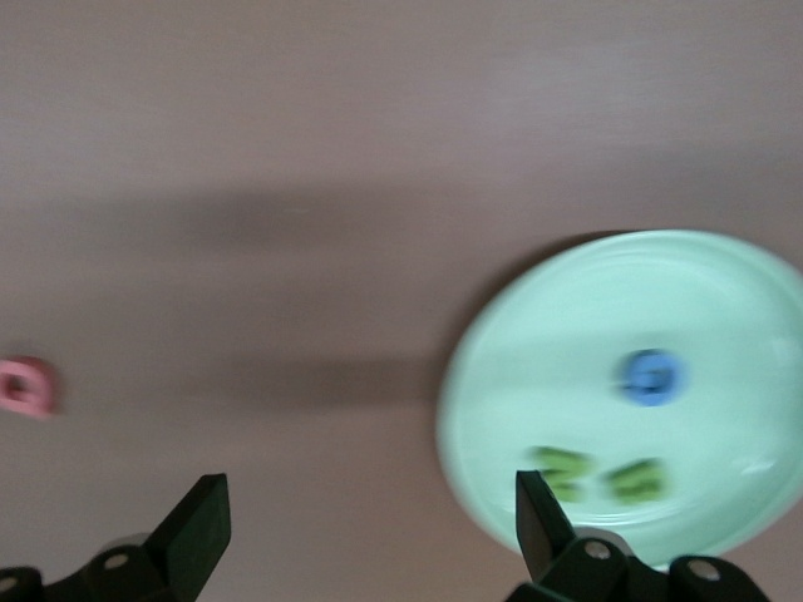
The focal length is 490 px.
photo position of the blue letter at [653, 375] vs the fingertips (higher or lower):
higher
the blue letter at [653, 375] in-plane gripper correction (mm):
right by 147; up by 8
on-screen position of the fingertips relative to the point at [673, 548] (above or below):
above
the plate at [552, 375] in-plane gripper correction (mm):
right by 93; up by 8
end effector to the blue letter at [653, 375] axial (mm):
100
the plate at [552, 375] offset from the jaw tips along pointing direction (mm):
104
